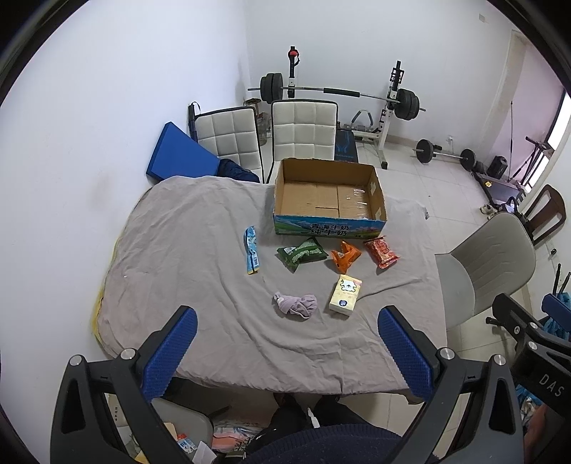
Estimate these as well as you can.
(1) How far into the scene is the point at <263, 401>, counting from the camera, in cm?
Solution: 95.8 cm.
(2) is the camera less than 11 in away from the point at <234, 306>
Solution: No.
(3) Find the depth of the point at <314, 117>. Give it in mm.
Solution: 1129 mm.
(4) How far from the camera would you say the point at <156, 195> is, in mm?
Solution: 772 mm.
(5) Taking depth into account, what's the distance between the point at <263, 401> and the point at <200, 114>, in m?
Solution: 1.648 m.
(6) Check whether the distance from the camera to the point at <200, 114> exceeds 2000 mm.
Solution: No.
